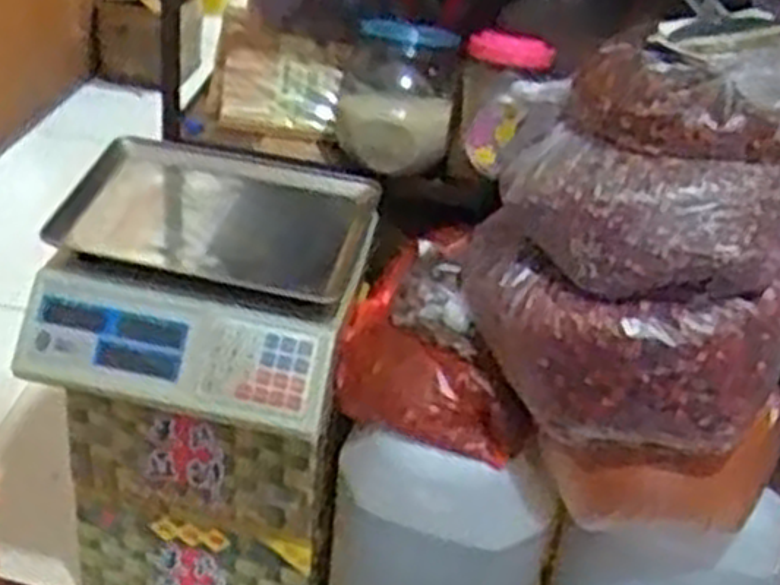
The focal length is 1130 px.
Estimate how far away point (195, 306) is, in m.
1.203
